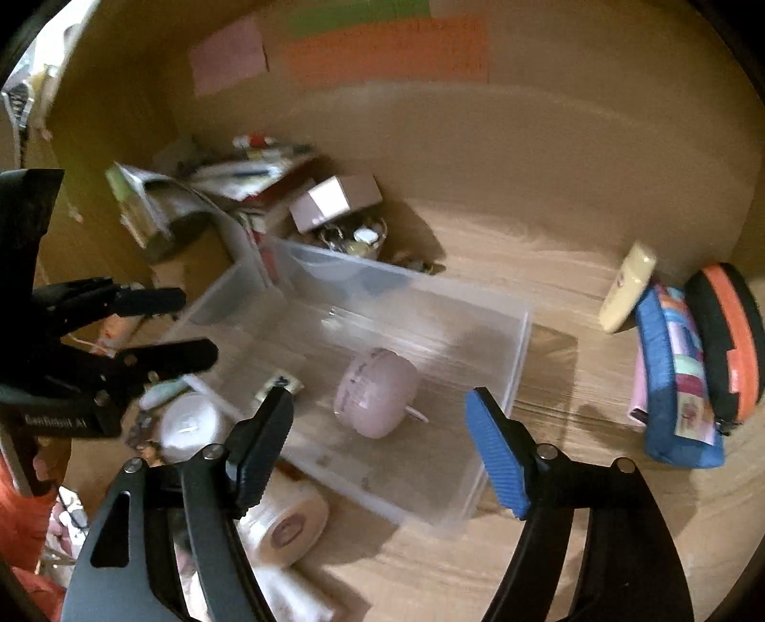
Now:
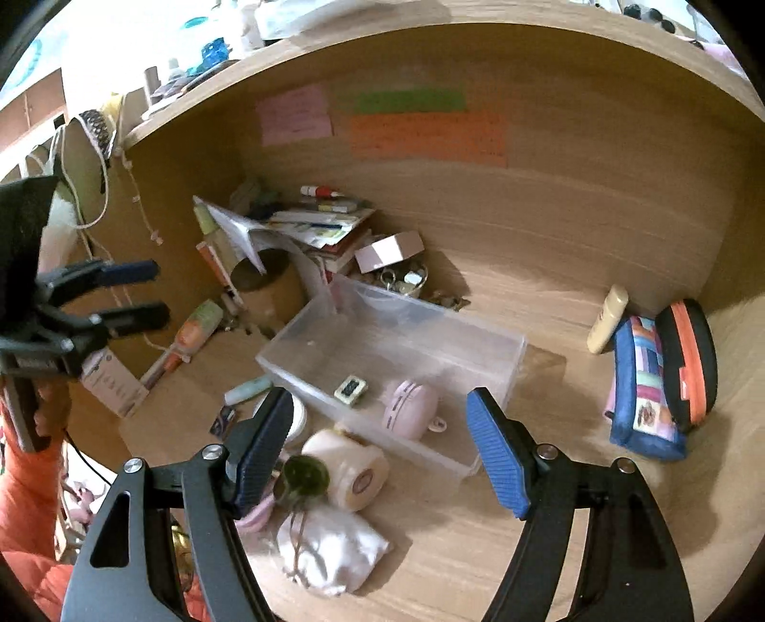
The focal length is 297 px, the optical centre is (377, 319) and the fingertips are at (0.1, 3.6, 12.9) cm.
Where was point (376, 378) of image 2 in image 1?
[317, 372]
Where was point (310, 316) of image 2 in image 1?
[230, 292]
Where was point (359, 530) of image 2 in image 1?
[289, 594]
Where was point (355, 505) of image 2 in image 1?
[282, 559]
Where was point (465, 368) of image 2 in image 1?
[445, 354]
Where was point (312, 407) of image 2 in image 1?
[229, 415]
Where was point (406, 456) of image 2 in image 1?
[351, 497]
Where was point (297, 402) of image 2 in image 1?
[210, 408]
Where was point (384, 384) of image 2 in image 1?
[327, 381]
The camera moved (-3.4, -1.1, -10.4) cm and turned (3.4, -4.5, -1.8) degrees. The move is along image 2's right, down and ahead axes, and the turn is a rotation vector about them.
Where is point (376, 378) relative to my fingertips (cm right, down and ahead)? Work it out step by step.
In image 1: (317, 372)
Lens distortion: small
Without the rotation = (317, 372) rotated by (-3.4, 4.5, 1.8) degrees = (338, 388)
Disparity in x = 338 - 376 = -38 px
Pixels from centre = 338 - 377 = -39 px
Depth = (focal length * move right - pixels from centre * move ahead) / disparity = (297 * (-3.4) - (-39) * (-10.4)) / (-38) = (-1009.8 - 405.6) / (-38) = -1415.4 / (-38) = 37.2 cm
Right of the camera = (x - centre x) * depth / focal length = (376 - 377) * 37.2 / 297 = -0.1 cm
Down from the camera = (y - centre y) * depth / focal length = (378 - 319) * 37.2 / 297 = 7.4 cm
Offset = (right, down, depth) - fingertips = (-0.1, 7.4, 37.2) - (0.1, 3.6, 12.9) = (-0.2, 3.8, 24.3) cm
If I closed now, would that point be between the fingertips? no
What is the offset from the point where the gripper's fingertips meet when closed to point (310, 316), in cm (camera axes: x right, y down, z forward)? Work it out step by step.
In image 1: (230, 292)
Lens distortion: too large to triangulate
Depth: about 36.6 cm
Right of the camera: about -8.4 cm
Down from the camera: about -0.3 cm
Offset = (right, down, depth) - fingertips = (-8.4, -0.3, 36.6) - (0.1, 3.6, 12.9) = (-8.5, -3.9, 23.7) cm
If I closed now, would that point be between the fingertips? no
